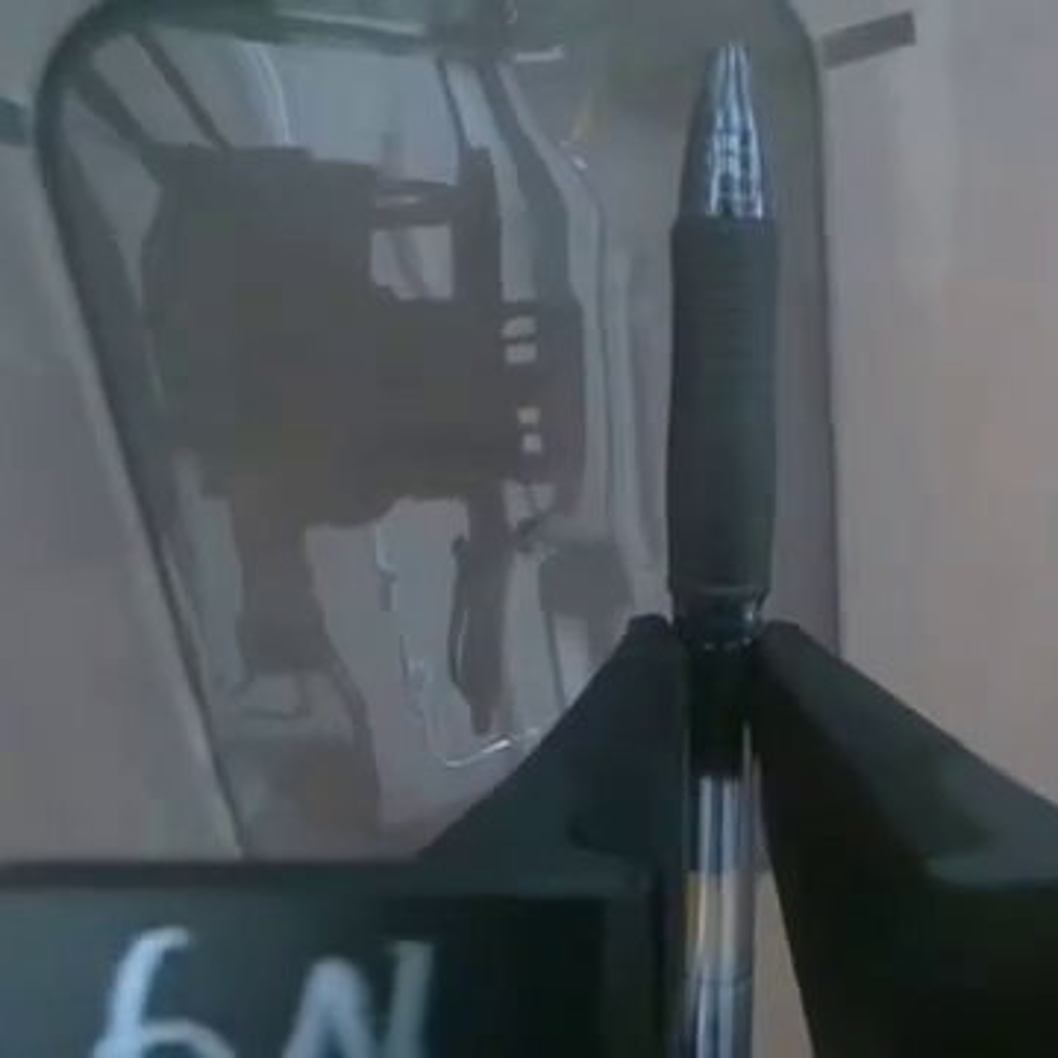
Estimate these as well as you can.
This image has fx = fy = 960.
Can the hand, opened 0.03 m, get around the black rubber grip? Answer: yes
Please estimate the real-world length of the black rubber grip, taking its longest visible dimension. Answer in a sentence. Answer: I make the black rubber grip about 0.041 m.
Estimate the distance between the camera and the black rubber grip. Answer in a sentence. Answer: Its depth is about 0.100 m.
